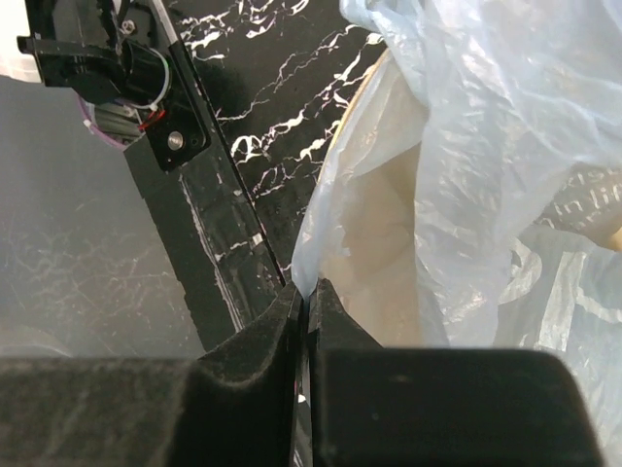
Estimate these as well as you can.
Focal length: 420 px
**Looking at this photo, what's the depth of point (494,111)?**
6.3 inches from the camera.

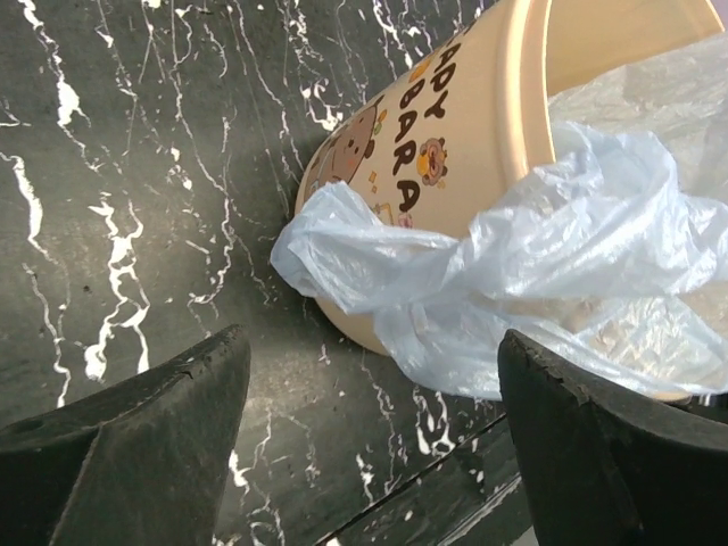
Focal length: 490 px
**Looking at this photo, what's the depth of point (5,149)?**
11.5 inches from the camera.

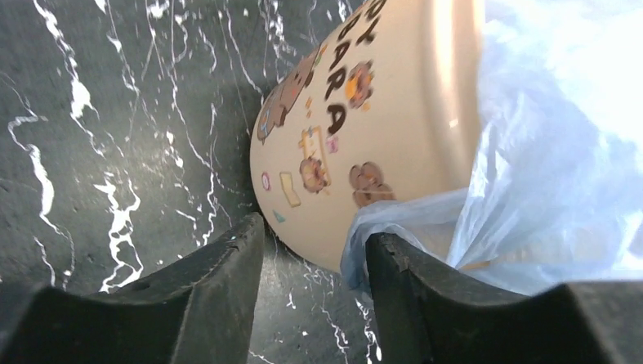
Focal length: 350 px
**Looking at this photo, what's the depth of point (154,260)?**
10.9 inches from the camera.

